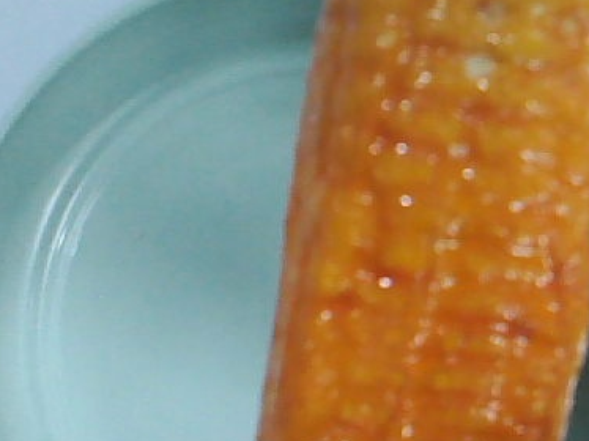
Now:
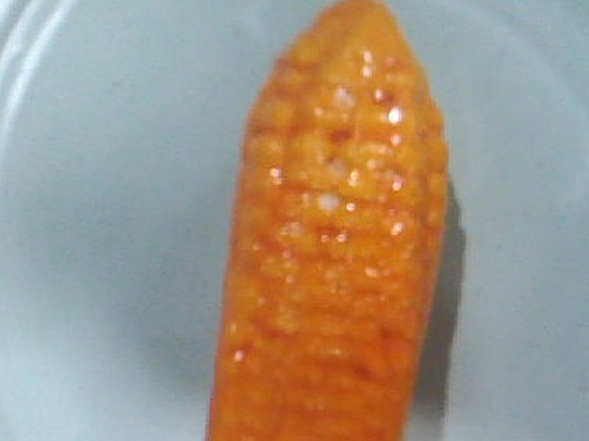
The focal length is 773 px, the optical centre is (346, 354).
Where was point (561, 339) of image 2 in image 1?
hidden
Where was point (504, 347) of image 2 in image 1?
hidden
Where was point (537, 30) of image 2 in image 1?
hidden
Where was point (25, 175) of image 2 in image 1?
[62, 315]
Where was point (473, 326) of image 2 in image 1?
hidden
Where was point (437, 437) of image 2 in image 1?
out of view
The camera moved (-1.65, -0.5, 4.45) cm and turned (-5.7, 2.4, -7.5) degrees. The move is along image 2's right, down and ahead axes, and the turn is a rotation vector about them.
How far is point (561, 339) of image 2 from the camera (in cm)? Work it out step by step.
In image 1: hidden, so can't triangulate
Estimated depth ≈ 15.3 cm
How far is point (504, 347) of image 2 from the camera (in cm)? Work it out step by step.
In image 1: hidden, so can't triangulate
Estimated depth ≈ 15.6 cm
